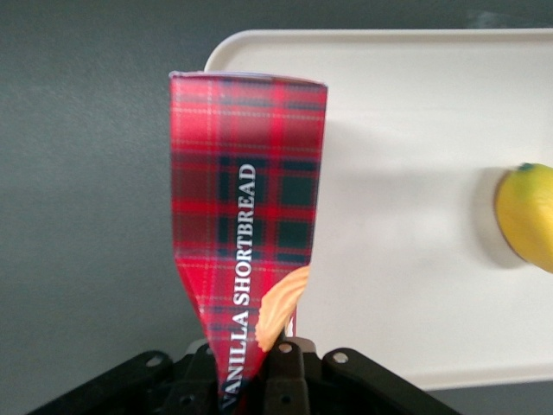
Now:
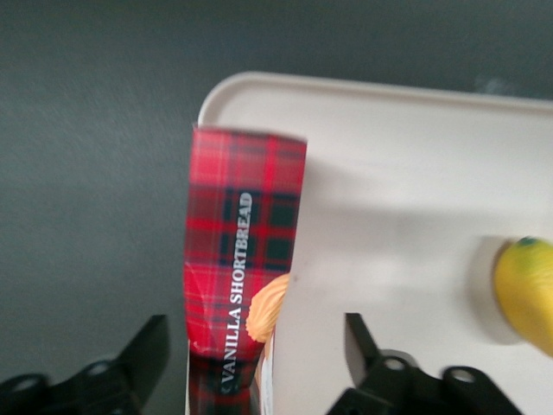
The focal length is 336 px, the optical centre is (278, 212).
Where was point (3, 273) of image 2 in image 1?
[38, 249]
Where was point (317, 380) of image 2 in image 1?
[338, 319]
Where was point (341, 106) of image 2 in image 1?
[338, 55]
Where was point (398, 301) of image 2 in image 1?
[408, 238]
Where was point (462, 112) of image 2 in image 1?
[456, 49]
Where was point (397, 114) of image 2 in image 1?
[392, 58]
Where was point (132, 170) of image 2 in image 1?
[144, 139]
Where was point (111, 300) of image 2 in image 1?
[141, 264]
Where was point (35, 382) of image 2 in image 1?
on the gripper
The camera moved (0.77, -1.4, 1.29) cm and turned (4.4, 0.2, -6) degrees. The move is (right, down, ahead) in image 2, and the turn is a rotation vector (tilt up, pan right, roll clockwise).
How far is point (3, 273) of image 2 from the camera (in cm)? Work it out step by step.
Match in image 1: (38, 249)
Lens distortion: small
With the camera's turn undone = (38, 249) rotated by (-4.4, -0.2, 6) degrees = (30, 250)
Shift in x = 30 - 3 = 27 px
Pixels from centre = 30 - 278 = -248 px
Depth = (focal length · move right - pixels from centre · move ahead) / shift = (336 · 0.77 - (-248) · 1.29) / 27 = (258.72 - (-319.92)) / 27 = 578.64 / 27 = 21.4 cm
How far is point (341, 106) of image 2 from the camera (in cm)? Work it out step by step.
Match in image 1: (338, 55)
Lens distortion: small
With the camera's turn undone = (338, 55) rotated by (-4.4, -0.2, 6) degrees = (349, 92)
Shift in y = 92 - 106 = -14 px
Pixels from centre = 92 - 212 = -120 px
Depth = (focal length · move down - pixels from centre · move ahead) / shift = (336 · (-1.4) - (-120) · 1.29) / (-14) = (-470.4 - (-154.8)) / (-14) = -315.6 / (-14) = 22.5 cm
